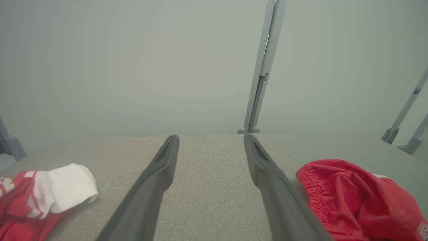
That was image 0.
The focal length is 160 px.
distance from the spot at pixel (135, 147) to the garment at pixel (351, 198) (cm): 40.8
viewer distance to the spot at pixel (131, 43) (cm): 54.2
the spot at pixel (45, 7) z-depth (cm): 44.0
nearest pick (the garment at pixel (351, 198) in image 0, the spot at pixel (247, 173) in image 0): garment at pixel (351, 198) in image 0
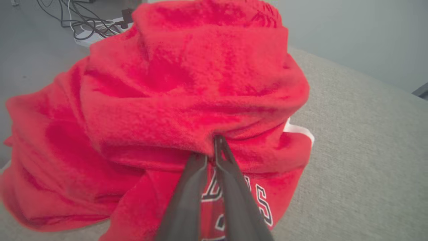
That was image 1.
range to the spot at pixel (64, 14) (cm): 95.0
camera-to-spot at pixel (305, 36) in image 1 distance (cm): 46.6
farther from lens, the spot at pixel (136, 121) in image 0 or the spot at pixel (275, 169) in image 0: spot at pixel (136, 121) in image 0
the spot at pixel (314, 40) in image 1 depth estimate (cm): 45.6
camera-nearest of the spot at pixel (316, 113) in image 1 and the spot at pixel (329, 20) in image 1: spot at pixel (316, 113) in image 1
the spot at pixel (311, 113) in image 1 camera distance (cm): 18.8
